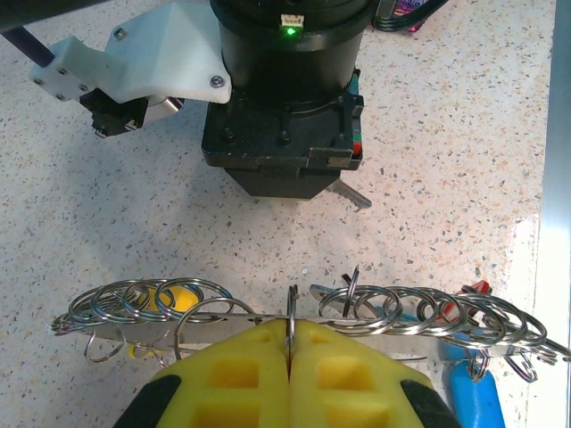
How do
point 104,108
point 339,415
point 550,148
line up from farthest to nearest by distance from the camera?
point 550,148 > point 104,108 > point 339,415

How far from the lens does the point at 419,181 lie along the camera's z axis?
0.229 meters

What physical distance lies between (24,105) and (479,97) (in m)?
0.396

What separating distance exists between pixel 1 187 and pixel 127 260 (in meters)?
0.149

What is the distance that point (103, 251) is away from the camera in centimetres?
24.9

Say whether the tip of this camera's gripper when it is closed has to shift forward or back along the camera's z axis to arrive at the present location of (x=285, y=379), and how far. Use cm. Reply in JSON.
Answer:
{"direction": "back", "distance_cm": 2.8}

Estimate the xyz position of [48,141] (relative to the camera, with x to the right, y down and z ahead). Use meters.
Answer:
(-0.209, -0.064, 0.303)

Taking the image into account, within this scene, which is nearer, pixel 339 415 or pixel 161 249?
pixel 339 415

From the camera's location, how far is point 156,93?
0.139 metres

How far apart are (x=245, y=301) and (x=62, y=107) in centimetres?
25.7

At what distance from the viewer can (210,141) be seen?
0.446ft

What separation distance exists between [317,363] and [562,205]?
0.215 m

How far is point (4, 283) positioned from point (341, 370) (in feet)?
0.926

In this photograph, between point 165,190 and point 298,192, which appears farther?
point 165,190

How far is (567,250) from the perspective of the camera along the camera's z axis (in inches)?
7.77

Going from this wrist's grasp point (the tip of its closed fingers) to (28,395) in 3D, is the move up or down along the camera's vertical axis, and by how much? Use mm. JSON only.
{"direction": "down", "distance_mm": 80}

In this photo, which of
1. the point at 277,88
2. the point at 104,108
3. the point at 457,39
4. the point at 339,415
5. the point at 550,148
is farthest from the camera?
the point at 457,39

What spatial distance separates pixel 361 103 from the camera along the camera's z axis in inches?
5.71

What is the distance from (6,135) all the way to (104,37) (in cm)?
13.4

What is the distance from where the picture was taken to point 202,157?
26.7cm

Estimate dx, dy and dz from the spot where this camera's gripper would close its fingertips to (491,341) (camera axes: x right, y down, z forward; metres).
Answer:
(0.079, 0.016, 0.041)

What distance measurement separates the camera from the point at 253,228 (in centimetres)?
23.6

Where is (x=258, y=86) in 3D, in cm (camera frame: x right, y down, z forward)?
(-1.0, -4.9, 13.2)

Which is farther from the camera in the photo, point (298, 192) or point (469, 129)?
point (469, 129)

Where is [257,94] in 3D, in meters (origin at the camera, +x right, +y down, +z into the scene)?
(-0.011, -0.047, 0.137)

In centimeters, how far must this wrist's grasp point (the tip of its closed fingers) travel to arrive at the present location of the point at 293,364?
2.4

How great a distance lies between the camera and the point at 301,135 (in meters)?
0.139
